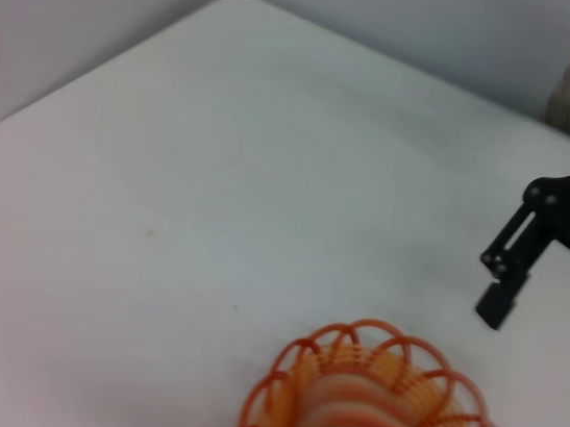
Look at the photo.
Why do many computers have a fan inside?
The fan moves air through the computer to keep its parts from overheating.

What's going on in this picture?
An orange basket with a looped rim holds something smooth and reddish on a pale surface, with a black mechanical part reaching in from the right.

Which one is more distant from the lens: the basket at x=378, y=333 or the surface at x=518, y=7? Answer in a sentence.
I'd go with the surface at x=518, y=7.

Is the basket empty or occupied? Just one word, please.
Occupied

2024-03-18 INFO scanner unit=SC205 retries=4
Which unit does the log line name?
SC205

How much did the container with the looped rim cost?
The photo can't tell me that.

